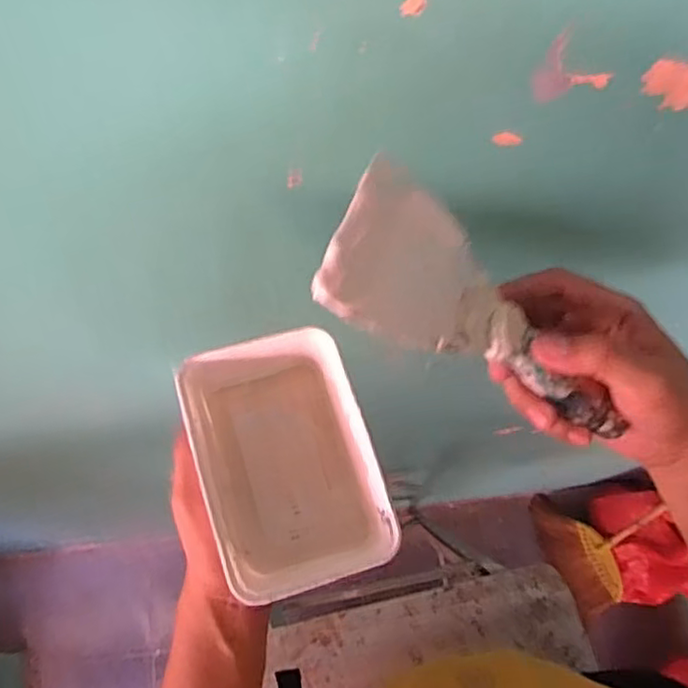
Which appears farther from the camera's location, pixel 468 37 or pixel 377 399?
pixel 377 399

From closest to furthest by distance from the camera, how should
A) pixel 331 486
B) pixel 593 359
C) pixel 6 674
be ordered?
pixel 593 359
pixel 331 486
pixel 6 674

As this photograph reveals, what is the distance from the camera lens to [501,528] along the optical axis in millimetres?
1939

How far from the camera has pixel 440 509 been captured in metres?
1.94

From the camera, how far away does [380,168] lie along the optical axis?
0.32 m

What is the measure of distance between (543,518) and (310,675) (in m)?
1.46

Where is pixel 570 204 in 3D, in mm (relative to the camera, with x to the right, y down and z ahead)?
(199, -122, 563)

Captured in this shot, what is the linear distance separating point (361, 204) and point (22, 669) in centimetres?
196.0

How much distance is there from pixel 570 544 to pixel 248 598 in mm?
1703

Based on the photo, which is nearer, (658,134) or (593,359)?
(593,359)

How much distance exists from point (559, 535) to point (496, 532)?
0.593 ft

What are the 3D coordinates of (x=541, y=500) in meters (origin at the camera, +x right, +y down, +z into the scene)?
(0.595, 0.470, 1.934)

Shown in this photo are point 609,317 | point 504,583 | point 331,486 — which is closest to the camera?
point 609,317

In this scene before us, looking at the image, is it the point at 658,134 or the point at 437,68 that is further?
the point at 658,134

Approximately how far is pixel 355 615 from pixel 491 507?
1399 millimetres

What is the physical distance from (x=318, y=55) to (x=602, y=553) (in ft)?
5.88

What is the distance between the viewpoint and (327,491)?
464 millimetres

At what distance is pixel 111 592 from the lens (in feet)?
6.07

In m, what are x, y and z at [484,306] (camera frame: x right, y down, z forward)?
(0.072, -0.019, 0.329)

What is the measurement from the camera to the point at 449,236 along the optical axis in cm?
33.2

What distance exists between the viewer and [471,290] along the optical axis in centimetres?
32.8

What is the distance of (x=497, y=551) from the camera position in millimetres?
1929

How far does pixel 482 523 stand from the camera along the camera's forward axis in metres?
1.95
